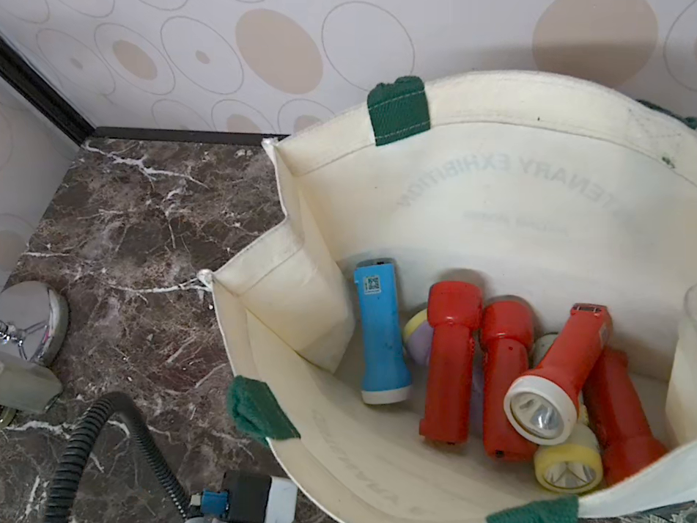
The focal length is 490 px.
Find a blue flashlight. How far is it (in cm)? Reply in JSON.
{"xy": [375, 274], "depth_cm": 43.0}
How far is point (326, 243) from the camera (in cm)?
40.9
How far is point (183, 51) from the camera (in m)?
0.607
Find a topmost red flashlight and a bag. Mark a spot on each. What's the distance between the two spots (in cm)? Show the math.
Topmost red flashlight: pixel (541, 400), depth ≈ 33.2 cm
Bag: pixel (522, 180), depth ≈ 34.2 cm
Gap in the image plane ≈ 14.1 cm
Depth gap = 34.2 − 33.2 = 1.0 cm
Distance = √(gap in the image plane² + depth gap²) = √(14.1² + 1.0²) = 14.1 cm
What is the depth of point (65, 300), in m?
0.651
